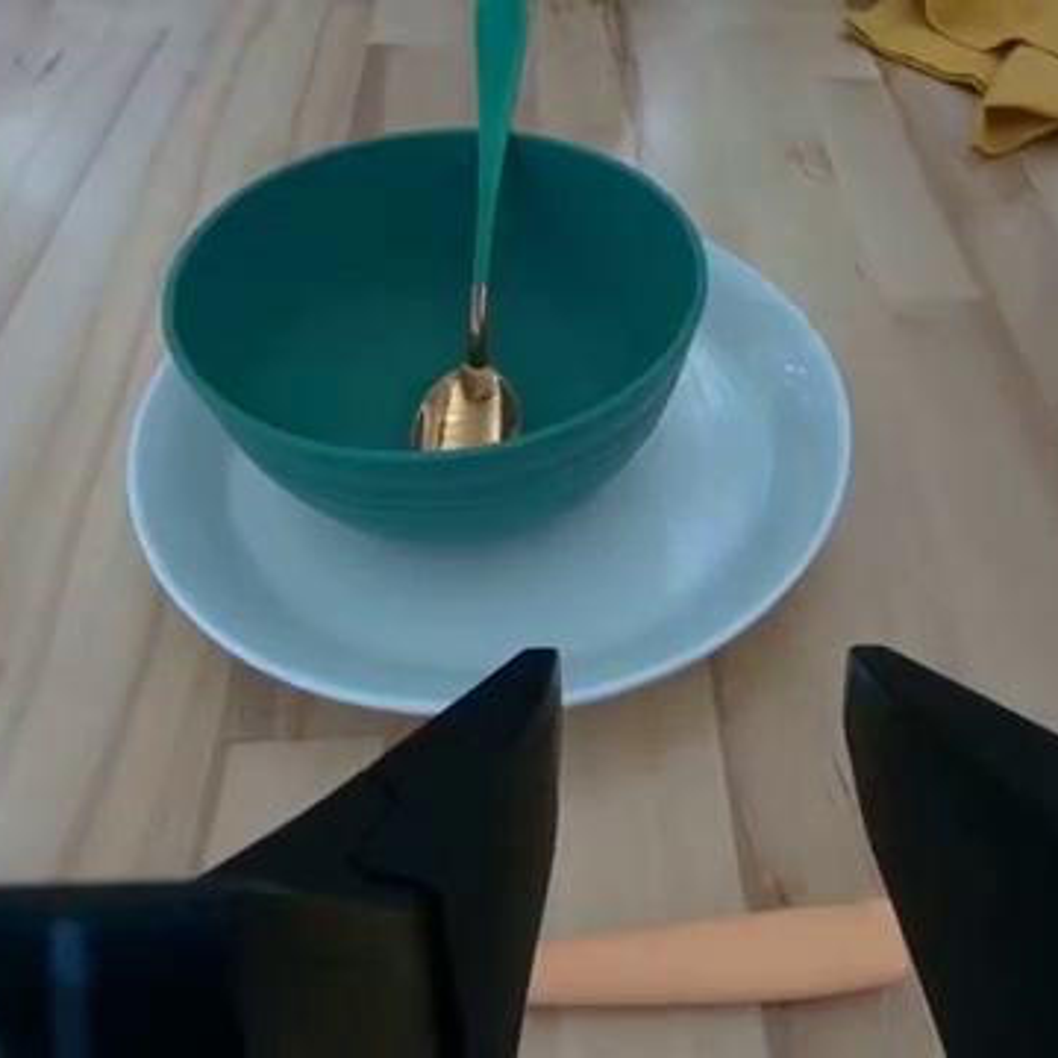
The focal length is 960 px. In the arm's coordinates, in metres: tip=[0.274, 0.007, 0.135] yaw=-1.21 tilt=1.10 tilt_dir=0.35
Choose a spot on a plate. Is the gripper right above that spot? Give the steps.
Plate: at (374, 618)
Going straight down, the gripper lands at: (671, 1050)
Error right in the picture ≈ -0.084 m
Error up in the picture ≈ 0.113 m
Picture right, in the arm's axes = (cos(yaw), sin(yaw)) = (cos(-1.21), sin(-1.21)) = (0.353, -0.936)
Picture up, in the arm's axes = (-sin(yaw), cos(yaw)) = (0.936, 0.353)
Move = error right × picture right + error up × picture up = -0.084 × (0.353, -0.936) + 0.113 × (0.936, 0.353) = (0.076, 0.119) m
Goal = tip + move = (0.274, 0.007) + (0.076, 0.119) = (0.350, 0.126) m
Length of the move = √(0.076² + 0.119²) = 0.141 m
Lined up (within 0.02 m)? 0.141 ≥ 0.02, so no
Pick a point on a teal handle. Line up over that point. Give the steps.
Teal handle: at (492, 142)
Going straight down, the gripper lands at: (671, 1050)
Error right in the picture ≈ -0.052 m
Error up in the picture ≈ 0.234 m
Picture right, in the arm's axes = (cos(yaw), sin(yaw)) = (cos(-1.21), sin(-1.21)) = (0.353, -0.936)
Picture up, in the arm's axes = (-sin(yaw), cos(yaw)) = (0.936, 0.353)
Move = error right × picture right + error up × picture up = -0.052 × (0.353, -0.936) + 0.234 × (0.936, 0.353) = (0.201, 0.131) m
Goal = tip + move = (0.274, 0.007) + (0.201, 0.131) = (0.475, 0.138) m
Length of the move = √(0.201² + 0.131²) = 0.240 m
Lined up already (within 0.02 m)? 0.240 ≥ 0.02, so no
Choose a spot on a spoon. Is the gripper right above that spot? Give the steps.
Spoon: at (465, 409)
Going straight down, the gripper lands at: (671, 1050)
Error right in the picture ≈ -0.060 m
Error up in the picture ≈ 0.173 m
Picture right, in the arm's axes = (cos(yaw), sin(yaw)) = (cos(-1.21), sin(-1.21)) = (0.353, -0.936)
Picture up, in the arm's axes = (-sin(yaw), cos(yaw)) = (0.936, 0.353)
Move = error right × picture right + error up × picture up = -0.060 × (0.353, -0.936) + 0.173 × (0.936, 0.353) = (0.141, 0.117) m
Goal = tip + move = (0.274, 0.007) + (0.141, 0.117) = (0.415, 0.124) m
Length of the move = √(0.141² + 0.117²) = 0.183 m
Lined up (within 0.02 m)? 0.183 ≥ 0.02, so no
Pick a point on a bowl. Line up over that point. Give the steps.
Bowl: at (315, 298)
Going straight down, the gripper lands at: (671, 1050)
Error right in the picture ≈ -0.110 m
Error up in the picture ≈ 0.207 m
Picture right, in the arm's axes = (cos(yaw), sin(yaw)) = (cos(-1.21), sin(-1.21)) = (0.353, -0.936)
Picture up, in the arm's axes = (-sin(yaw), cos(yaw)) = (0.936, 0.353)
Move = error right × picture right + error up × picture up = -0.110 × (0.353, -0.936) + 0.207 × (0.936, 0.353) = (0.155, 0.176) m
Goal = tip + move = (0.274, 0.007) + (0.155, 0.176) = (0.429, 0.183) m
Length of the move = √(0.155² + 0.176²) = 0.235 m
Lined up already (within 0.02 m)? 0.235 ≥ 0.02, so no
